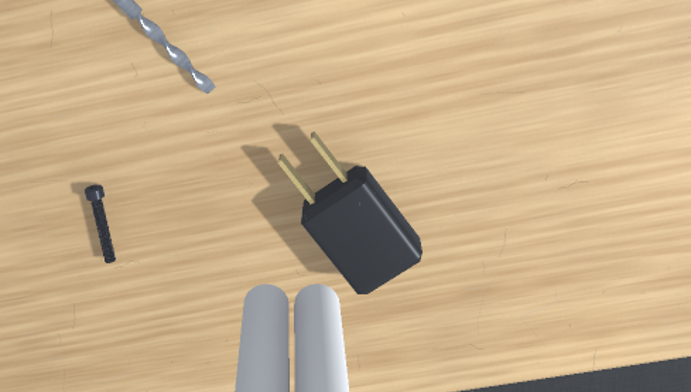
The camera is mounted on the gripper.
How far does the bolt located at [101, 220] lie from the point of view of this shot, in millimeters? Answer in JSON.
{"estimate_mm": 306}
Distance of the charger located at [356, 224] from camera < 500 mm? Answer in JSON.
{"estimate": true}
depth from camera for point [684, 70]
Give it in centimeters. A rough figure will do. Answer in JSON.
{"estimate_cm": 29}
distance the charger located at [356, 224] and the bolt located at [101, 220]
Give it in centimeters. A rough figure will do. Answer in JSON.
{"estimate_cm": 9}
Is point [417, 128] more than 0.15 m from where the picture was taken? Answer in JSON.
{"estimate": true}
